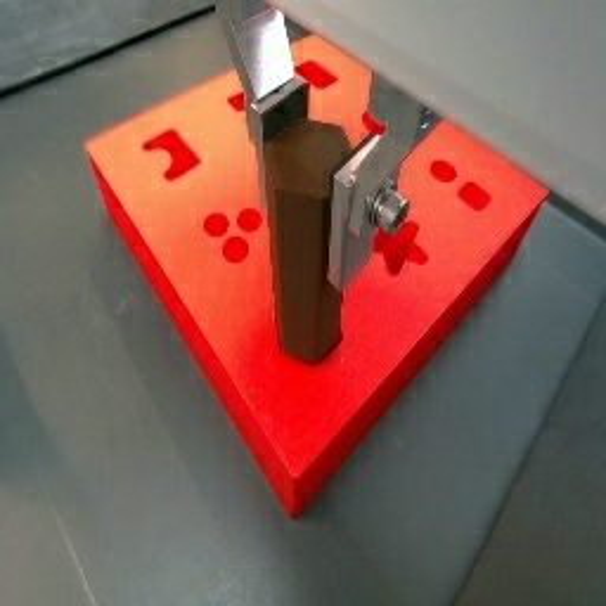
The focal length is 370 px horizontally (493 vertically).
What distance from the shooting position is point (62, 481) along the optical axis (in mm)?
199

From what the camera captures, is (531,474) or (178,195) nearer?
(531,474)

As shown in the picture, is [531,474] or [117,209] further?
[117,209]

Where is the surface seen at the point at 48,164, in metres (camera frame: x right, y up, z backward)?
(-0.219, 0.092, -0.323)

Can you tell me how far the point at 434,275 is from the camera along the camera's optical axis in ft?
0.692

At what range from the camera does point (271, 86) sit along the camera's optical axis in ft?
0.436

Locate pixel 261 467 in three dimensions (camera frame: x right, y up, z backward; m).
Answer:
(-0.019, -0.068, -0.204)

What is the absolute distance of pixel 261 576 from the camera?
0.596ft

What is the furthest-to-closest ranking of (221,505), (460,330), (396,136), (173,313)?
(460,330), (173,313), (221,505), (396,136)

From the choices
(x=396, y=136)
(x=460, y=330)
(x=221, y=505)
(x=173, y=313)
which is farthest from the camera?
(x=460, y=330)

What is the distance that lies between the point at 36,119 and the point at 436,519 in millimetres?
424

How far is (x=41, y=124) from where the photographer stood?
35.0 centimetres

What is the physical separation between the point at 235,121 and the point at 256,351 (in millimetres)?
152

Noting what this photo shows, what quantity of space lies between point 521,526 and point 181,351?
8.04 inches

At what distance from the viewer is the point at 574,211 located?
30.8 centimetres

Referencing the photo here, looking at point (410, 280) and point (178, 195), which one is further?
point (178, 195)

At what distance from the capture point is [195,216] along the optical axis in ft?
0.741

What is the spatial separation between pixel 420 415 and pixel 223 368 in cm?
12.2

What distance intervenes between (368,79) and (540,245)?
0.175 metres

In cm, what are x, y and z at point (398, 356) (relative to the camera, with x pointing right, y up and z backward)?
(5.2, -2.0, -18.6)

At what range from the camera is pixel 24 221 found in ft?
0.951

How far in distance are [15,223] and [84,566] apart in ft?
0.704

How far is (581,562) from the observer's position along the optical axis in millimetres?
155
